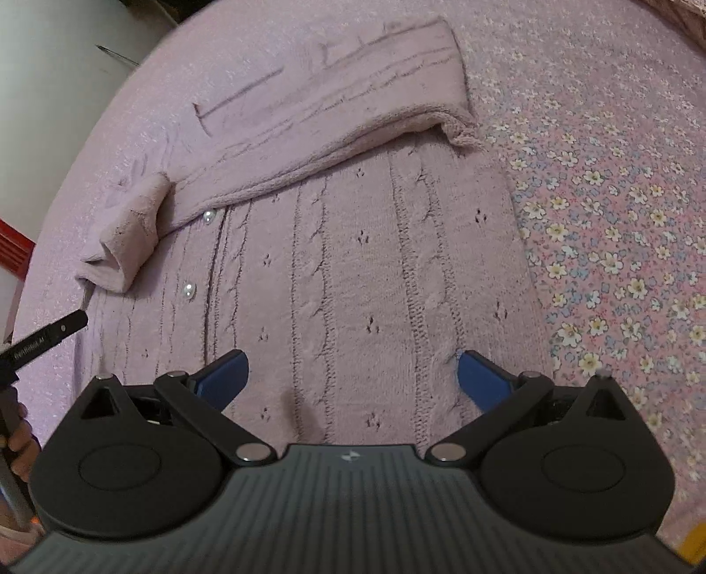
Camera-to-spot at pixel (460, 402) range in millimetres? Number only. 140
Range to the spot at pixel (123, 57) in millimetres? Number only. 1620
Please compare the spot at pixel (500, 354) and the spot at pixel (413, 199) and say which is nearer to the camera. spot at pixel (500, 354)
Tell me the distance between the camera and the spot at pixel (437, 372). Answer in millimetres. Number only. 149
